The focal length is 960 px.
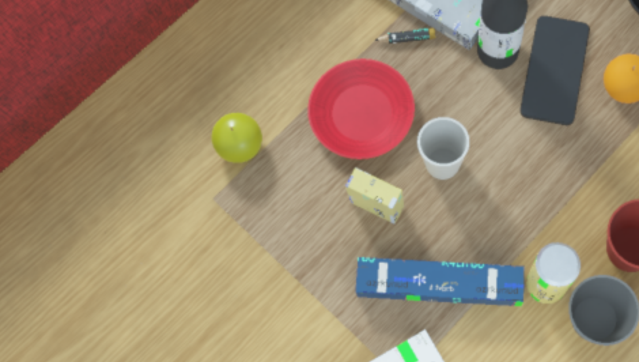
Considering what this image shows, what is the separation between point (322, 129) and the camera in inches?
52.57

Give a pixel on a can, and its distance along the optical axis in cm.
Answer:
[552, 272], 112.5 cm

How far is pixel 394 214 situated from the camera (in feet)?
4.142

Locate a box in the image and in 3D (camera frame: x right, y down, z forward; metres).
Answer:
[375, 195], at (0.072, 0.018, 1.230)

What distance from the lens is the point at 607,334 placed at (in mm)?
1223

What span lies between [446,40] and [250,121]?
0.306 meters

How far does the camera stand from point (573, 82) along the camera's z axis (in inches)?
51.99

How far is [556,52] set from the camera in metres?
1.336

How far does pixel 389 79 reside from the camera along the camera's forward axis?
53.00 inches

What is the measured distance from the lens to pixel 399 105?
1338 millimetres

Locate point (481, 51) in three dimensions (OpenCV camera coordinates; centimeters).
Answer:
(22.5, -18.1, 132.2)

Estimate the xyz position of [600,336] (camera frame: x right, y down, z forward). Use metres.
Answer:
(0.363, 0.201, 1.223)

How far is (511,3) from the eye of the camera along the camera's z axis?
3.887 ft
